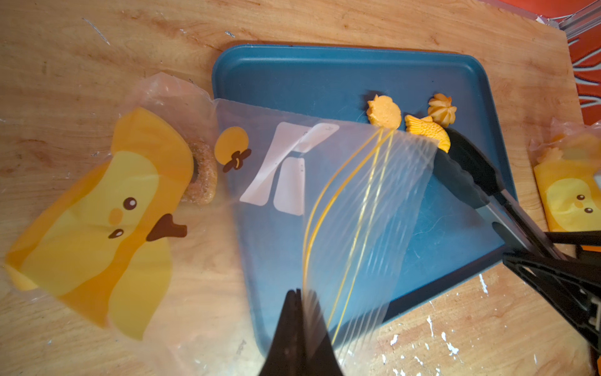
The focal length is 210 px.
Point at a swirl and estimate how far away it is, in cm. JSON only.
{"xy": [442, 109], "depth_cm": 26.7}
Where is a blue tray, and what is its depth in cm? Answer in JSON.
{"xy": [325, 71], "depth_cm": 23.0}
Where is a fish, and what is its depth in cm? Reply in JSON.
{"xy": [427, 132], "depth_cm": 25.3}
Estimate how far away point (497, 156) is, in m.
0.316
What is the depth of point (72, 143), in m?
0.154
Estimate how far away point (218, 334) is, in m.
0.171
